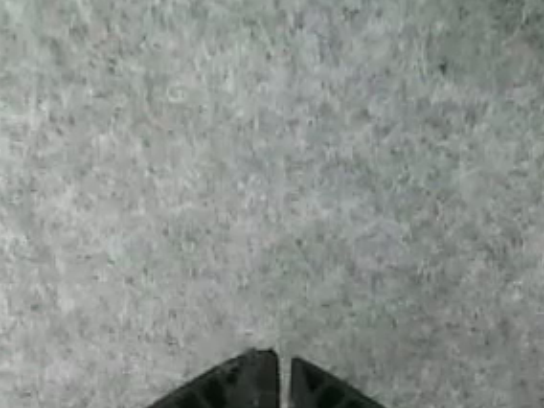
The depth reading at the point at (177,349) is 22 centimeters.
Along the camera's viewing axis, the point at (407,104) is 19 centimeters out.
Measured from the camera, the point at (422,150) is 20 centimeters away.
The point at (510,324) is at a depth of 21 centimeters.
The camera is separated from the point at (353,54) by 19 centimeters.
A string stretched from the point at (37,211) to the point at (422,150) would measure 9 centimeters.
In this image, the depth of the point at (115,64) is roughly 20 centimeters.
